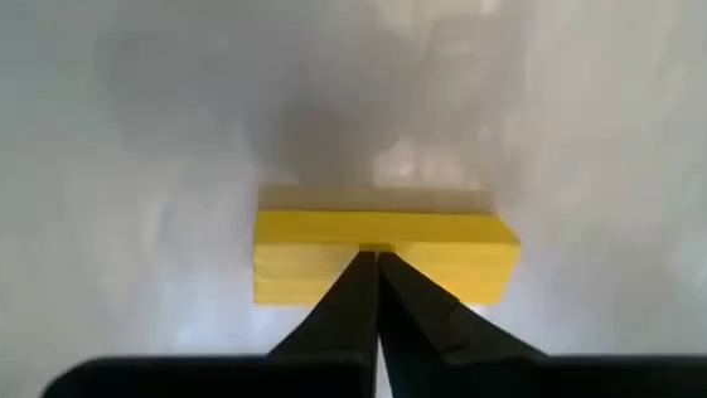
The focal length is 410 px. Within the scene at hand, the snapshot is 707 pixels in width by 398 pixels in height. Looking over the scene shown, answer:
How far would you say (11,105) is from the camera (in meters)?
0.09

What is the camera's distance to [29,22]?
0.257ft

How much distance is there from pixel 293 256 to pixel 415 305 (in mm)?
39

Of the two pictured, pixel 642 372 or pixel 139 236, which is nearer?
pixel 642 372

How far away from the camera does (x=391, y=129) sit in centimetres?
10.2

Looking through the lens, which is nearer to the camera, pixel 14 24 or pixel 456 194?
pixel 14 24

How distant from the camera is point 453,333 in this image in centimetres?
6.5

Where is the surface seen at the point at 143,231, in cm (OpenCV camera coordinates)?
(-5.6, 0.9, 10.7)

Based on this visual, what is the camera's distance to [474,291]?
0.380 feet

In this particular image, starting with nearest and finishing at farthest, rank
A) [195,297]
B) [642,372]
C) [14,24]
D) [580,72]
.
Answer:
[642,372], [14,24], [580,72], [195,297]

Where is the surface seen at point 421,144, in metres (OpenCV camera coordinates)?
(0.017, -0.014, 0.105)

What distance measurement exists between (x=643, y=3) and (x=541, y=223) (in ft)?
0.20

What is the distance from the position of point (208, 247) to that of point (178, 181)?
0.02 meters

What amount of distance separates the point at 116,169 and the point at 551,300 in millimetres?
141

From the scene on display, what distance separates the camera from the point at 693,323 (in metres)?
0.16

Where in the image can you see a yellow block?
(385,237)

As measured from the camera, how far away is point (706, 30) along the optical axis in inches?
3.91

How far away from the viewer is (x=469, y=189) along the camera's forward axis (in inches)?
4.52
